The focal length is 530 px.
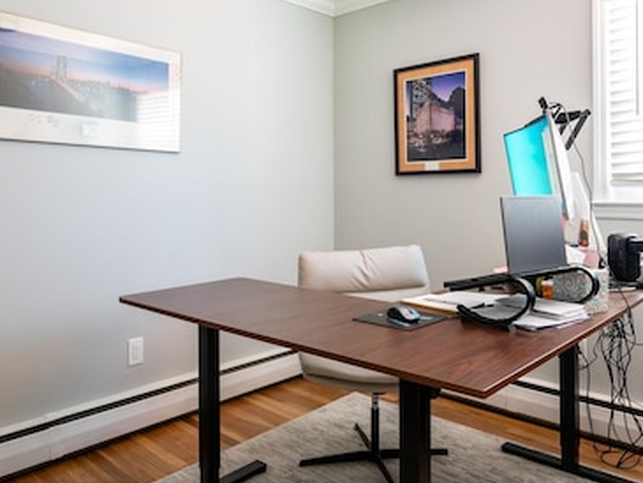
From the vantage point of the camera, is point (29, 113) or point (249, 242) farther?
point (249, 242)

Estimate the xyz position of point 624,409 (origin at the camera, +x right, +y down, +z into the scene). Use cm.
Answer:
(140, 76, 255)

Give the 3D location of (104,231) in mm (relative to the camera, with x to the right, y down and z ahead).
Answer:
(-1049, -56, 2558)

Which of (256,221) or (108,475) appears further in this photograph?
(256,221)

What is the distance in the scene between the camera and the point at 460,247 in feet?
10.0

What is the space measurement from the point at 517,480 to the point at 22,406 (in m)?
2.11

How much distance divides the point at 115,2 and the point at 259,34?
0.92m

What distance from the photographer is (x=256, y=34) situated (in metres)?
3.13

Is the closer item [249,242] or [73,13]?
[73,13]

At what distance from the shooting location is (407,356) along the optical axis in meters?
1.31

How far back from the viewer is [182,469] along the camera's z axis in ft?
7.76

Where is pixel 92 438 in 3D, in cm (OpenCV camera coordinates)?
(-107, 90, 256)

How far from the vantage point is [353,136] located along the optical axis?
3558 mm

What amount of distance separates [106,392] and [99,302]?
0.44 meters

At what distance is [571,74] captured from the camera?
257 cm

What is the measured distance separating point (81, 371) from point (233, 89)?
169 cm

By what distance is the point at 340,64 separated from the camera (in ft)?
11.7

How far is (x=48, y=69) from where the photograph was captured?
7.47 ft

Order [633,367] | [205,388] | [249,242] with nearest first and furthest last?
1. [205,388]
2. [633,367]
3. [249,242]

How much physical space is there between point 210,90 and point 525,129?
1688mm

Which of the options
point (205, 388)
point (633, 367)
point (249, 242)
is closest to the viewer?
point (205, 388)

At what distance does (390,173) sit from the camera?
11.1 feet

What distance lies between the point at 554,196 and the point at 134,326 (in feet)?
6.69
